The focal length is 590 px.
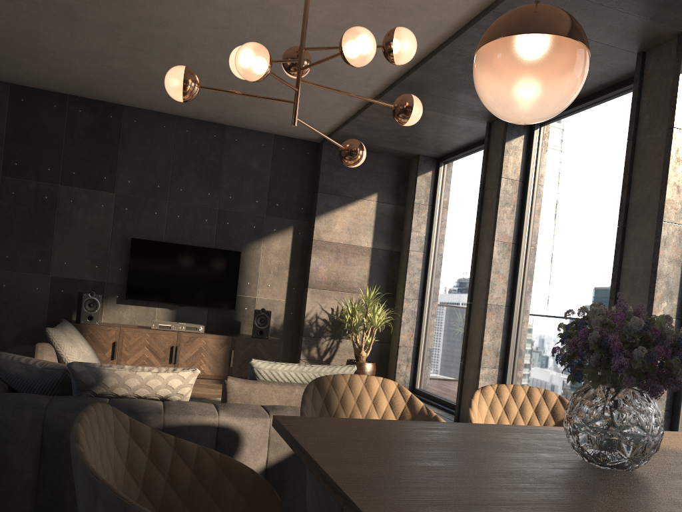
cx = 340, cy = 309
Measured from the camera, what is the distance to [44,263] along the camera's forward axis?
657cm

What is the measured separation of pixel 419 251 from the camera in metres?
7.40

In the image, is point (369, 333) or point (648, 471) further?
point (369, 333)

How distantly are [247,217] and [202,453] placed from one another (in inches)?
240

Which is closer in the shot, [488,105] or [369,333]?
[488,105]

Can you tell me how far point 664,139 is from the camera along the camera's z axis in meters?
3.82

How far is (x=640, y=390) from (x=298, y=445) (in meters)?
0.76

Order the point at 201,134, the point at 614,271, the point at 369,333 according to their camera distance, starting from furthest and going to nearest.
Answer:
1. the point at 369,333
2. the point at 201,134
3. the point at 614,271

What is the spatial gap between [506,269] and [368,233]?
236 cm

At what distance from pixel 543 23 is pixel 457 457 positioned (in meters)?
0.91

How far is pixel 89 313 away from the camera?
629 cm

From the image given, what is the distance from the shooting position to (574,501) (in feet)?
3.53

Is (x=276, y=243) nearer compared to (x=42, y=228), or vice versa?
(x=42, y=228)

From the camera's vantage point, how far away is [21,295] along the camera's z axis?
21.4 feet

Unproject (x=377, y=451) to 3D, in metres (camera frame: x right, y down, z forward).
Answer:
(0.08, 0.31, 1.28)

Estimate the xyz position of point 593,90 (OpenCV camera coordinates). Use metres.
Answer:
(2.05, -1.79, 4.79)

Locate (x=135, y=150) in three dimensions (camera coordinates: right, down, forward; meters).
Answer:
(-2.38, -1.84, 6.80)

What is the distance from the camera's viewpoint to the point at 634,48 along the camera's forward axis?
4005 mm

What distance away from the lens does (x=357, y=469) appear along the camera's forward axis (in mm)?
1133

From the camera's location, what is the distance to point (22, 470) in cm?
213

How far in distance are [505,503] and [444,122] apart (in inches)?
217

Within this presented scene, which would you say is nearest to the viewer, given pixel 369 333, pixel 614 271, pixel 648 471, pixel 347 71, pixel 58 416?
pixel 648 471

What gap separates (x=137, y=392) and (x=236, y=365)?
14.3 feet
